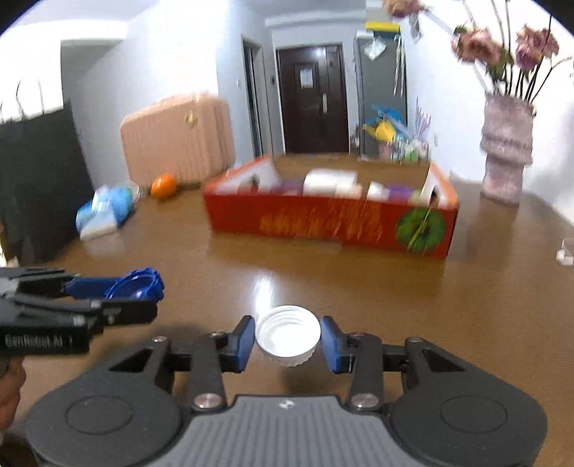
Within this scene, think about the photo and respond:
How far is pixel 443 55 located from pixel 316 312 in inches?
71.24

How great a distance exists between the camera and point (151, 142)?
23.30 inches

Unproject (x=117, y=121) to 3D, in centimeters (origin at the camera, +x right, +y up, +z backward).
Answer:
(-233.3, 184.9, -275.4)

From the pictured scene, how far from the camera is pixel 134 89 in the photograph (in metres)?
2.48

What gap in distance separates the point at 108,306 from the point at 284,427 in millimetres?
126

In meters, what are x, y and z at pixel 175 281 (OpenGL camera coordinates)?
(-0.132, -0.028, -0.294)

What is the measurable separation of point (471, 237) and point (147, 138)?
0.75m

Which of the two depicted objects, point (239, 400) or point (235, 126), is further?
point (235, 126)

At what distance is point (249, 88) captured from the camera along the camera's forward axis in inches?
127.26

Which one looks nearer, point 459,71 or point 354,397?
point 354,397

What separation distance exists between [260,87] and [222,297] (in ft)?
14.04

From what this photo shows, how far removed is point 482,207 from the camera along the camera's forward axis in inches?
16.43

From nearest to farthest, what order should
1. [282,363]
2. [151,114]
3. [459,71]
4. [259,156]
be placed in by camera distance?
[282,363], [151,114], [459,71], [259,156]

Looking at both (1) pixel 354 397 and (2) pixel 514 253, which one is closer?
(1) pixel 354 397

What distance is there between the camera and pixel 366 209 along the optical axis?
0.928ft

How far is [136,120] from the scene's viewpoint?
56.2 cm

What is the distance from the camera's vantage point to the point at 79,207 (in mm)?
500

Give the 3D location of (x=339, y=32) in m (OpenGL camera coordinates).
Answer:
(0.892, 3.870, -3.310)

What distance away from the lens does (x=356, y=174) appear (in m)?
0.48

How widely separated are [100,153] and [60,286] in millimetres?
4205

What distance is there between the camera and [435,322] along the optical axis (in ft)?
0.67

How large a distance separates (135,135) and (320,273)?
642mm

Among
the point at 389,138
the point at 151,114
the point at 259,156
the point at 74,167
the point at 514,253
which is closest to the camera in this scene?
the point at 514,253
